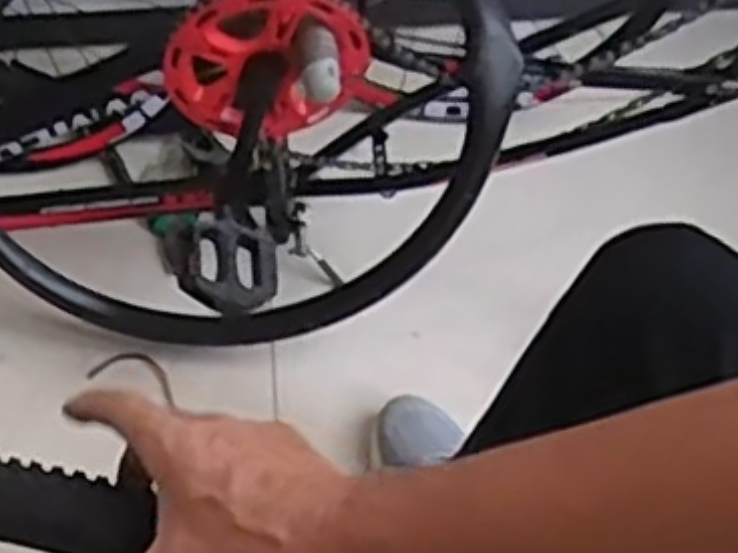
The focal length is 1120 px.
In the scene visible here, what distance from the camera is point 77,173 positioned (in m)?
1.263

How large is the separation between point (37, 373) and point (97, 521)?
2.094 ft

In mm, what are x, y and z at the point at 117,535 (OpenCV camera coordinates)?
(-122, 125, 521)

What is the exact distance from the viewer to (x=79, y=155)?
1.258m

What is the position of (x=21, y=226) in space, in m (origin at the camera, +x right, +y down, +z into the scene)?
(-0.361, -0.054, 1.132)

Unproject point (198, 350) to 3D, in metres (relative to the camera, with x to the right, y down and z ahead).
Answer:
(-0.179, 0.077, 1.145)

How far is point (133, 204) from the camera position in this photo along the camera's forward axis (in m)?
1.160

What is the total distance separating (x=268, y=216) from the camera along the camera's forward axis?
1.217 meters

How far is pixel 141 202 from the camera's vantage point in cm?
115.9

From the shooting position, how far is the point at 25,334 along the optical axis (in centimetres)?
111.6

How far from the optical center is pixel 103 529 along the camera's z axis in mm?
521

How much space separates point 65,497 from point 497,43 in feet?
1.964

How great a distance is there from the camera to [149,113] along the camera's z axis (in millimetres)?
1254

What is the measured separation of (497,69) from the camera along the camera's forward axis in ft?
3.234

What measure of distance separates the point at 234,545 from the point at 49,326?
71.0 cm
